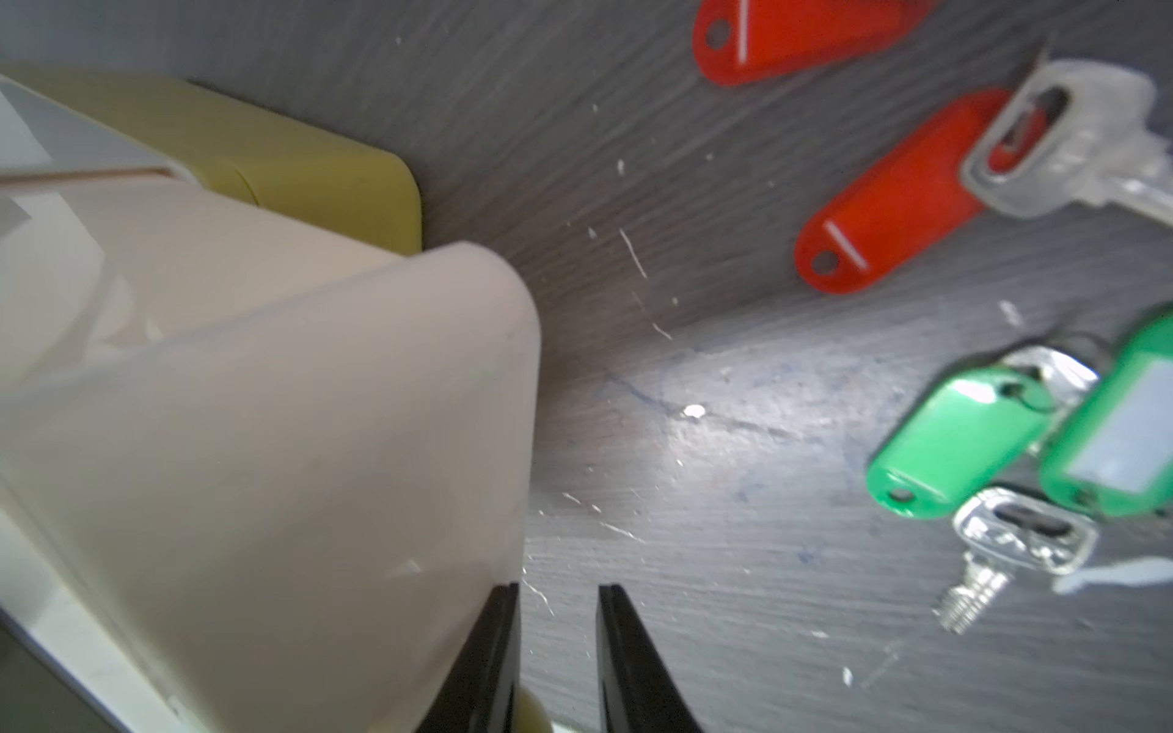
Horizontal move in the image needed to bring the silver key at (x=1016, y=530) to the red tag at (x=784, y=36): left.
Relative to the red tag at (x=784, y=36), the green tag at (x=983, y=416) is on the right in the image.
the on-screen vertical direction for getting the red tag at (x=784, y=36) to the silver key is down
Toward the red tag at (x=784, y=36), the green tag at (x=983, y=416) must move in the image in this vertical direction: up.
